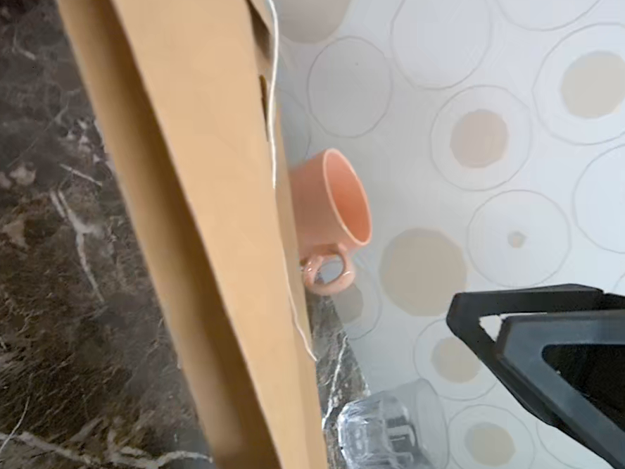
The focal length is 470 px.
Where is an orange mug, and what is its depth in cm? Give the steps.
Location: (331, 209)
Endpoints: (323, 151), (342, 290)
Span in the image = √((342 - 323)² + (290 - 151)²) = 140 px
True span ≈ 11.6 cm
Depth = focal length · true span / span in the image = 470 · 11.6 / 140 = 38.9 cm
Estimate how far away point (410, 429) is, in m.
0.45
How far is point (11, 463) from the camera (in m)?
0.23
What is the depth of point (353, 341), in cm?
63.5
